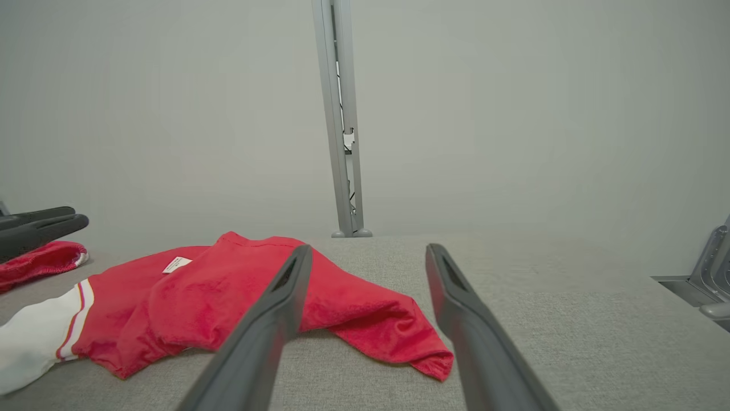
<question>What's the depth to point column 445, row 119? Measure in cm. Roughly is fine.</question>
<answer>roughly 63 cm</answer>
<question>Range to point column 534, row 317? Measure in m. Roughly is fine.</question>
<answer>roughly 0.27 m</answer>
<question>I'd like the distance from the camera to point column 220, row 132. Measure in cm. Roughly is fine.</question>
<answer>roughly 66 cm</answer>
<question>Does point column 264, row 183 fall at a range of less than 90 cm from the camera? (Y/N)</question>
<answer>Y</answer>
